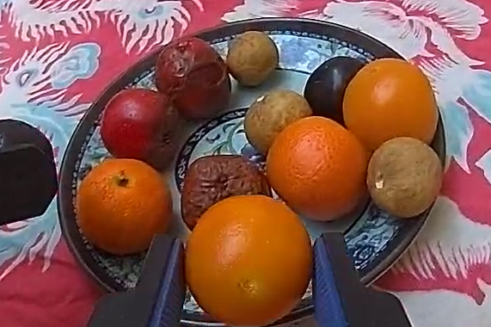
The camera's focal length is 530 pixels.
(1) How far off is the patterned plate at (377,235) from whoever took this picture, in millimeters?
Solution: 167 millimeters
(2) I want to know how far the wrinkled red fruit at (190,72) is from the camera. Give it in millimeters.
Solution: 207 millimeters
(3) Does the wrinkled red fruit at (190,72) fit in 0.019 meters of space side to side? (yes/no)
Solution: no
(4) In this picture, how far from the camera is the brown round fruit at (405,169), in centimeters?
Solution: 15.0 centimeters
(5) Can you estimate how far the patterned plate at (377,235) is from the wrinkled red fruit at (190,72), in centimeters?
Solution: 9.5 centimeters
